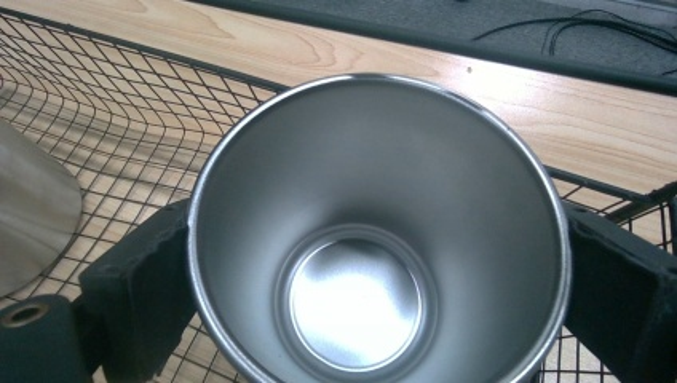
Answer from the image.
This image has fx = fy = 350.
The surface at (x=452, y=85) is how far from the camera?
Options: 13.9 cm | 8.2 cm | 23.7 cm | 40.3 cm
23.7 cm
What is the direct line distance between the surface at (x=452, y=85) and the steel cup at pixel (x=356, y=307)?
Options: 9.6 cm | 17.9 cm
17.9 cm
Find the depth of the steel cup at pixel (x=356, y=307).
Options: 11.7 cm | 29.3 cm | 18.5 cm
11.7 cm
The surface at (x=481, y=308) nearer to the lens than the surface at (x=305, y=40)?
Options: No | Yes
Yes
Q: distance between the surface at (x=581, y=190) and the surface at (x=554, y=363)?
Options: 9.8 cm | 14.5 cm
9.8 cm
